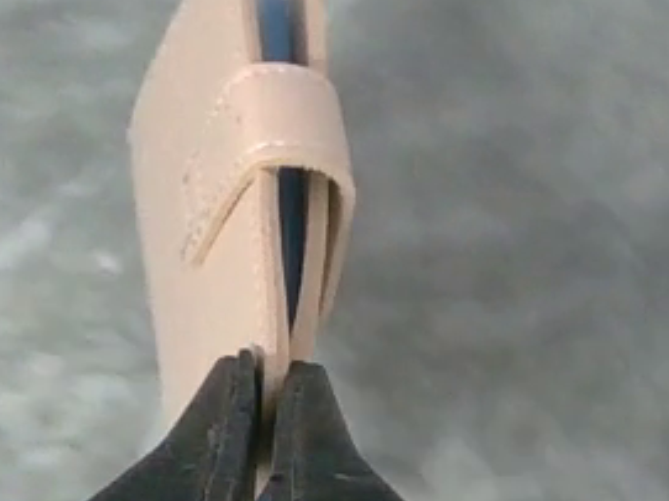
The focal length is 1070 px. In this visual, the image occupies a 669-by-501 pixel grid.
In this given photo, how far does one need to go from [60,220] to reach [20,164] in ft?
0.074

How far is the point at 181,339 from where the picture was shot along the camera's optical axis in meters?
0.185

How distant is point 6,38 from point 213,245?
174mm

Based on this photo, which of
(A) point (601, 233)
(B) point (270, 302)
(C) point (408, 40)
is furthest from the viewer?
(C) point (408, 40)

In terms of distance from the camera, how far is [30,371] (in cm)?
28.1

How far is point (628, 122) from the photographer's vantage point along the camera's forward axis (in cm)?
26.0

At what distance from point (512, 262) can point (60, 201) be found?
0.408ft

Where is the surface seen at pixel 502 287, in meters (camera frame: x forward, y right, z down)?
(0.256, 0.040, 0.009)

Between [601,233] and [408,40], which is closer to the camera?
[601,233]

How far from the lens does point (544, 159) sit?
10.34 inches

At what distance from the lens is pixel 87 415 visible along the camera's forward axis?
27.3 centimetres

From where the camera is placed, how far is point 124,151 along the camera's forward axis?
0.959 ft

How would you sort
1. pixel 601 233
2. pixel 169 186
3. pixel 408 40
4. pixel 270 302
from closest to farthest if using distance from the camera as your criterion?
pixel 270 302 → pixel 169 186 → pixel 601 233 → pixel 408 40

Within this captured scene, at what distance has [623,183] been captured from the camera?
0.256 metres

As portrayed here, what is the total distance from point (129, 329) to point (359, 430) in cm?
6.7

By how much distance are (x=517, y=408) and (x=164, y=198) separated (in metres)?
0.101

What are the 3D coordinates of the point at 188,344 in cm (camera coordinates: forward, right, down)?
(18.1, -2.5, 1.6)

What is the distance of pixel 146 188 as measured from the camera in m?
0.208

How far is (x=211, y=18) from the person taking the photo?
0.190 meters

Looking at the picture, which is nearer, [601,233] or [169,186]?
[169,186]

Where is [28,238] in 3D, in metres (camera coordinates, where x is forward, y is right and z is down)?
(0.293, -0.084, -0.003)

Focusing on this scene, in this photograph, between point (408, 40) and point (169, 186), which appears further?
point (408, 40)
